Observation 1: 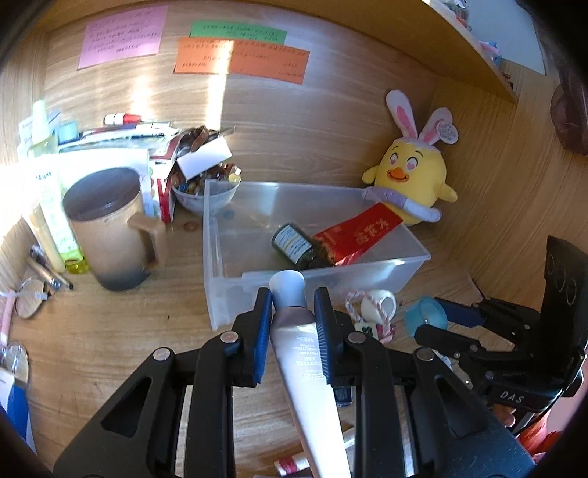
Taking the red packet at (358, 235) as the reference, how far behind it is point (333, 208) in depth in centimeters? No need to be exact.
5
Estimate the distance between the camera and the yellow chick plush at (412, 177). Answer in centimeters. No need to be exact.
36
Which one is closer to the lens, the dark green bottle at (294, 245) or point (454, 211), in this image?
dark green bottle at (294, 245)
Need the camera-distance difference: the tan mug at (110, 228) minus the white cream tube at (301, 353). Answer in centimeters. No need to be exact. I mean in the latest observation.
6
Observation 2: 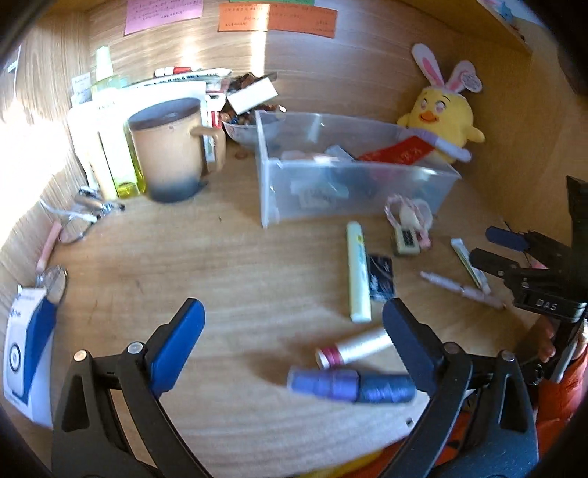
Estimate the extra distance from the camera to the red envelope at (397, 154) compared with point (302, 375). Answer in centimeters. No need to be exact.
17
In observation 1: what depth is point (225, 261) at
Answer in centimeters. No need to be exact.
27
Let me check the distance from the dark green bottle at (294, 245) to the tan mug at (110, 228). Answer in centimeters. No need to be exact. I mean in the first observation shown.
20
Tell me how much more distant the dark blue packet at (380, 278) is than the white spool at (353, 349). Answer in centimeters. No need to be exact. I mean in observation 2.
5
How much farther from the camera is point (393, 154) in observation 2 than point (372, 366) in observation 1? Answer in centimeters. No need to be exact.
24
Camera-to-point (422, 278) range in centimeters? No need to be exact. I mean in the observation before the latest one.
32
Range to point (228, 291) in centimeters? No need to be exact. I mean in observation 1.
17
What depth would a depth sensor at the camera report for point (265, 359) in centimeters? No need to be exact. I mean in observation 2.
15
